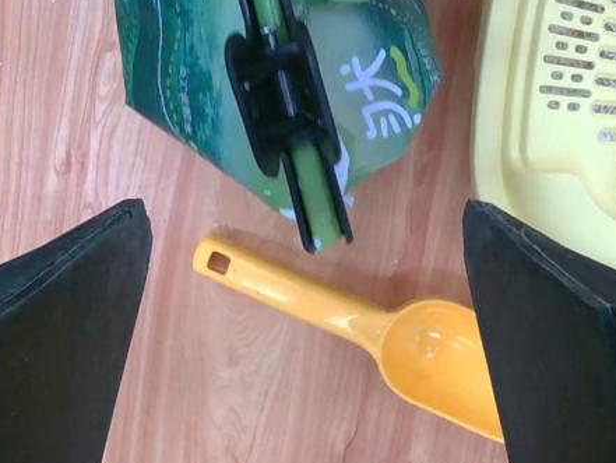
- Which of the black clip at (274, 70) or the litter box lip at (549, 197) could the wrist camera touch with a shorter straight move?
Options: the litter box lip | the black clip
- the black clip
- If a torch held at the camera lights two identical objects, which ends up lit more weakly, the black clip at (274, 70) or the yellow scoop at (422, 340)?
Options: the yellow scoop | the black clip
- the yellow scoop
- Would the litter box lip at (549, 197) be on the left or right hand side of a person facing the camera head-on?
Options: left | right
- left
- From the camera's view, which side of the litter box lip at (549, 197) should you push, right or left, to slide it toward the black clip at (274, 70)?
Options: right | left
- right
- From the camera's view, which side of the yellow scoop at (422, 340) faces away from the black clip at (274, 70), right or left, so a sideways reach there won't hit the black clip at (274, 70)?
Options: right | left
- right
